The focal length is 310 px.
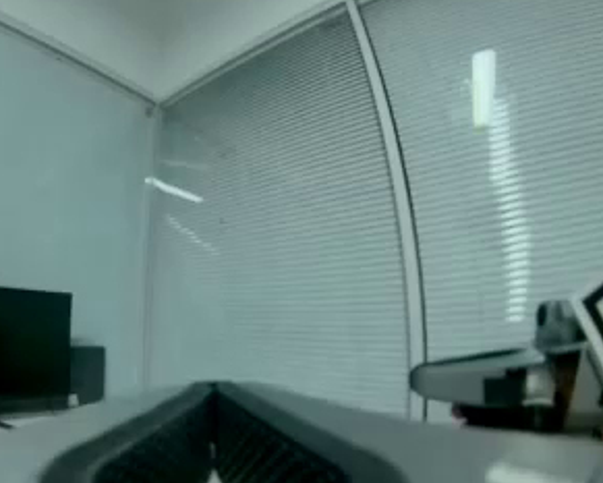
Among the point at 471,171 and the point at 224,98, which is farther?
the point at 224,98

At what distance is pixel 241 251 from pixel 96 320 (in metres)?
0.677

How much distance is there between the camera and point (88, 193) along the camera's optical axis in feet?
3.587

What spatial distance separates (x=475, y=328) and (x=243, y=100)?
1159mm

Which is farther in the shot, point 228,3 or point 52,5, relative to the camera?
point 228,3

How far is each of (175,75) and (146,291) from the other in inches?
45.35

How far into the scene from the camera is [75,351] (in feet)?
3.059

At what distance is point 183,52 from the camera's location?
1.456m

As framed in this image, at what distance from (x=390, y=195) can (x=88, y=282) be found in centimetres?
116.1

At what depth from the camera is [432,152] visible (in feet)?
3.081

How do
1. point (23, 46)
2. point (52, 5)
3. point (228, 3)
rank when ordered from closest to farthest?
1. point (23, 46)
2. point (52, 5)
3. point (228, 3)

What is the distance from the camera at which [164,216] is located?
134.4cm

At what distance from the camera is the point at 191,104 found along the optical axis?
139.5 centimetres

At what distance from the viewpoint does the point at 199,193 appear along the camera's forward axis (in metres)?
1.277

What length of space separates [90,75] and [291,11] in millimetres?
978

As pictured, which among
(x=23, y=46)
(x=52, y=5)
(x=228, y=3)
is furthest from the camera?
(x=228, y=3)

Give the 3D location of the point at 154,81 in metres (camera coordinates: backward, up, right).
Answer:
(-1.492, 0.914, -0.773)

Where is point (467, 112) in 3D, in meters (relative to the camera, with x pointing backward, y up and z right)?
(-0.912, 0.369, 0.511)

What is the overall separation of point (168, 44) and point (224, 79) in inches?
23.75

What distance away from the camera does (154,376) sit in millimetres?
1212

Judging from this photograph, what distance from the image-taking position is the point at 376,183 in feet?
3.246

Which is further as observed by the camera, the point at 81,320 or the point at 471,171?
the point at 81,320

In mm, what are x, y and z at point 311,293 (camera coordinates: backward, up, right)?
(-1014, -164, 35)
